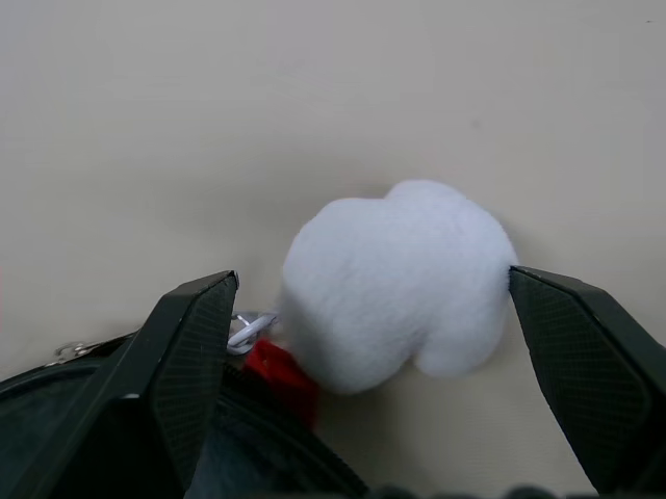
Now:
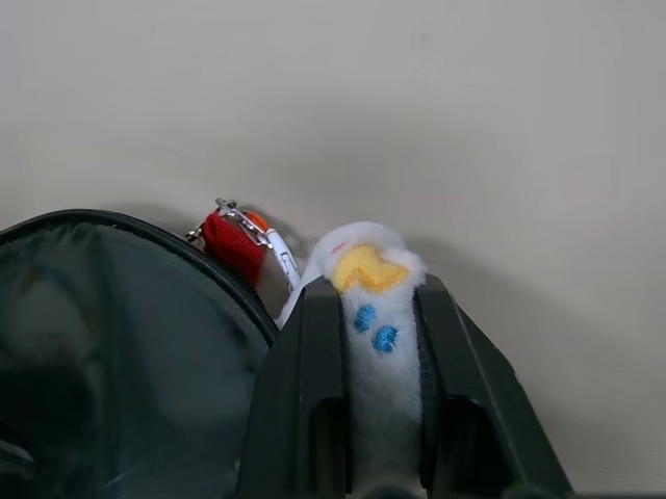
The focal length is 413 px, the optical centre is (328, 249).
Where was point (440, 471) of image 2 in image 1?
on the gripper
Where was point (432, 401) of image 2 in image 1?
on the gripper
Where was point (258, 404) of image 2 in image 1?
on the gripper
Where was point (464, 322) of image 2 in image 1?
on the gripper
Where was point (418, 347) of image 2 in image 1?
on the gripper
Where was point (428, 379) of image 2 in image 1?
on the gripper
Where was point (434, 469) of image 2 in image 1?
on the gripper
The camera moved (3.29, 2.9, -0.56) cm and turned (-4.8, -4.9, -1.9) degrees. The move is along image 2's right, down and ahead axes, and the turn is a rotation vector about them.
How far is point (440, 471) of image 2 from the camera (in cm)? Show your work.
Match in image 1: it moves with the camera, so can't triangulate
Depth: about 6.2 cm
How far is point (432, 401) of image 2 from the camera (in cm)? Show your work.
Match in image 1: it moves with the camera, so can't triangulate
Depth: about 6.2 cm
